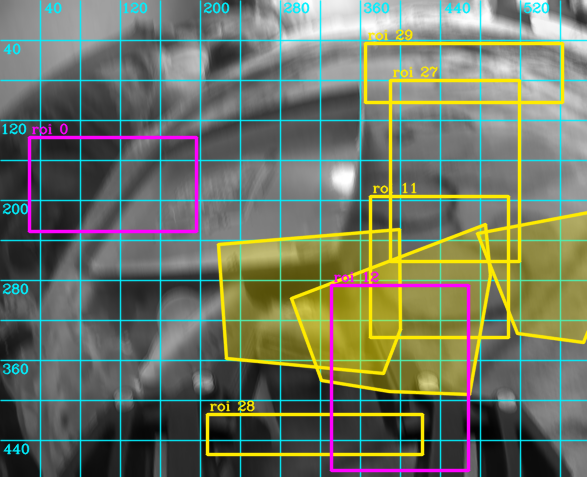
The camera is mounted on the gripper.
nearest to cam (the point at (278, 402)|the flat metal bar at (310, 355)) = flat metal bar at (310, 355)
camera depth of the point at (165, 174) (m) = 0.369
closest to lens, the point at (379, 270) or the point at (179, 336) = point at (179, 336)
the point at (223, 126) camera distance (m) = 0.327
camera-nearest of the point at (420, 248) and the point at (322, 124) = point at (420, 248)
